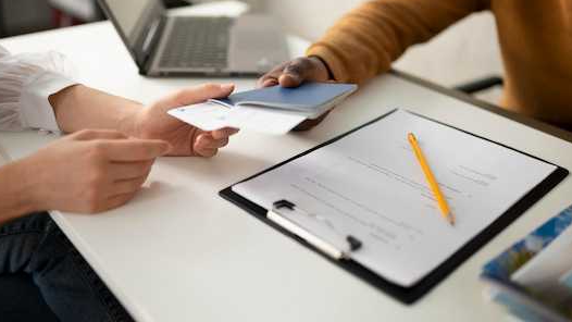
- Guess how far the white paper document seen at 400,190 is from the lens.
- In camera coordinates, the white paper document seen at 400,190 has a depth of 30.1 inches.
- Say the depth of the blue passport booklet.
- The range from the camera to the blue passport booklet is 31.4 inches.
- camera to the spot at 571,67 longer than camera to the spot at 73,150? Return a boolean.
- True
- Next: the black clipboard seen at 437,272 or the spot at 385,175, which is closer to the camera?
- Of the two, the black clipboard seen at 437,272 and the spot at 385,175, the one nearest the camera is the black clipboard seen at 437,272.
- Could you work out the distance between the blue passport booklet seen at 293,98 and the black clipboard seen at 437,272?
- As the crow flies, the blue passport booklet seen at 293,98 to the black clipboard seen at 437,272 is 9.2 inches.
